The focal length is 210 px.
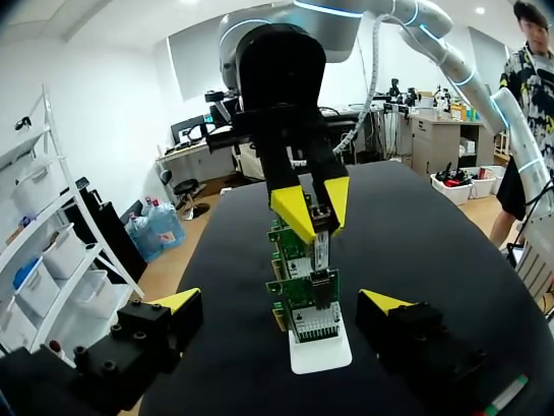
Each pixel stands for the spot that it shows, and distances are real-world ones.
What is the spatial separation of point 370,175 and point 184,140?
2.79 metres

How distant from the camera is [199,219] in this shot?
230.4 centimetres

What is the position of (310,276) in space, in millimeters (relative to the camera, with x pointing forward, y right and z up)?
(173, 28, -57)

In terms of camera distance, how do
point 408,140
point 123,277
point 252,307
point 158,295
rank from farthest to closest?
1. point 408,140
2. point 158,295
3. point 123,277
4. point 252,307

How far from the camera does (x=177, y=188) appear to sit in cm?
226.6

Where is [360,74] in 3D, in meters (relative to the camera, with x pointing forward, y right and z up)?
(2.432, 1.167, 1.890)

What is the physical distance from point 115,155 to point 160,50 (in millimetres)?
2019

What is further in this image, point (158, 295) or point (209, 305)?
point (158, 295)

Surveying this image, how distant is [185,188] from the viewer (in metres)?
2.22

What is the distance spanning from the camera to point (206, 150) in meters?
3.03

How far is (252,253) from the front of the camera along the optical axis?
45.3cm

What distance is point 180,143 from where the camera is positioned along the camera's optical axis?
2.78 meters

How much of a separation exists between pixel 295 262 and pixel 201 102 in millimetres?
3226

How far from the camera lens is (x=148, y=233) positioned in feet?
5.64

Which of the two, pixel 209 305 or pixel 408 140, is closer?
pixel 209 305

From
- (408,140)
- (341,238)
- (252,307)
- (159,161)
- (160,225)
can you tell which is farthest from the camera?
(159,161)

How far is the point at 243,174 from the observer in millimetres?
1931

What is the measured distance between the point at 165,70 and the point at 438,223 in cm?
370.8

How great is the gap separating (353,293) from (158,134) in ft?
10.21

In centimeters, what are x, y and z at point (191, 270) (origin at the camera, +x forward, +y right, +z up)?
(44.3, -19.3, -13.9)

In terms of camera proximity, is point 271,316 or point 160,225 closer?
point 271,316

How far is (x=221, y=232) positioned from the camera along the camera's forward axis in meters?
0.56

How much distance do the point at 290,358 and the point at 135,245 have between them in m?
1.94
